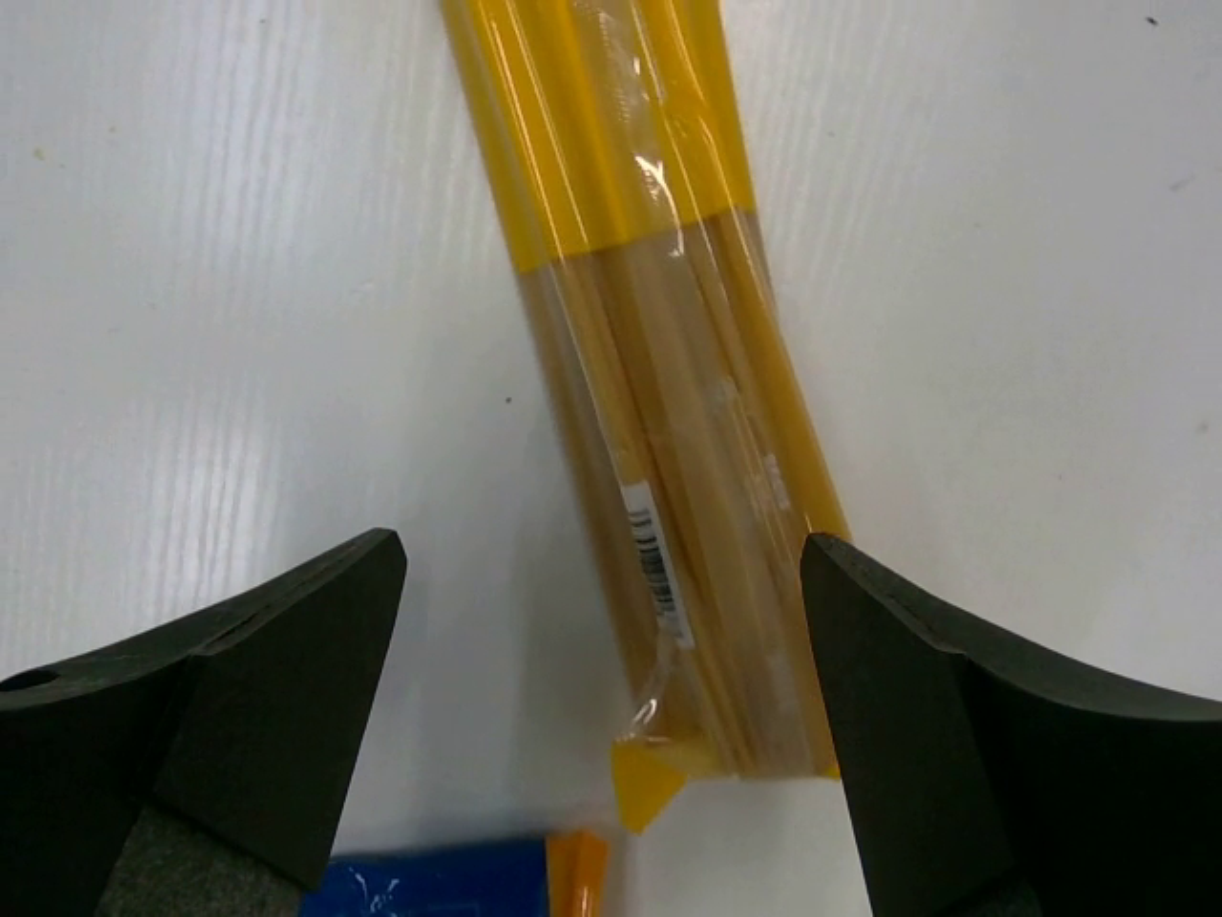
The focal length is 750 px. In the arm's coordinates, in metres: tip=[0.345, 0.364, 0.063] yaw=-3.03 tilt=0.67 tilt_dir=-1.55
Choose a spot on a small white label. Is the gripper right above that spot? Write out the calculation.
Small white label: pixel (638, 497)
Going straight down, the gripper lands at: (594, 490)
Offset right in the picture ≈ 0.009 m
Offset up in the picture ≈ 0.007 m
Picture right, in the arm's axes = (cos(yaw), sin(yaw)) = (cos(-3.03), sin(-3.03)) = (-0.994, -0.111)
Picture up, in the arm's axes = (-sin(yaw), cos(yaw)) = (0.111, -0.994)
Move = offset right × picture right + offset up × picture up = 0.009 × (-0.994, -0.111) + 0.007 × (0.111, -0.994) = (-0.008, -0.008) m
New position = tip + move = (0.345, 0.364) + (-0.008, -0.008) = (0.337, 0.356) m
Distance to move = √((-0.008)² + (-0.008)²) = 0.011 m
Lined up (within 0.02 m)? 0.011 < 0.02, so yes
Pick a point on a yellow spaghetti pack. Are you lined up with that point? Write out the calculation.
Yellow spaghetti pack: pixel (600, 100)
Going straight down, the gripper lands at: (594, 490)
Offset right in the picture ≈ 0.001 m
Offset up in the picture ≈ 0.089 m
Picture right, in the arm's axes = (cos(yaw), sin(yaw)) = (cos(-3.03), sin(-3.03)) = (-0.994, -0.111)
Picture up, in the arm's axes = (-sin(yaw), cos(yaw)) = (0.111, -0.994)
Move = offset right × picture right + offset up × picture up = 0.001 × (-0.994, -0.111) + 0.089 × (0.111, -0.994) = (0.009, -0.089) m
New position = tip + move = (0.345, 0.364) + (0.009, -0.089) = (0.354, 0.275) m
Distance to move = √(0.009² + (-0.089)²) = 0.089 m
Lined up (within 0.02 m)? 0.089 ≥ 0.02, so no
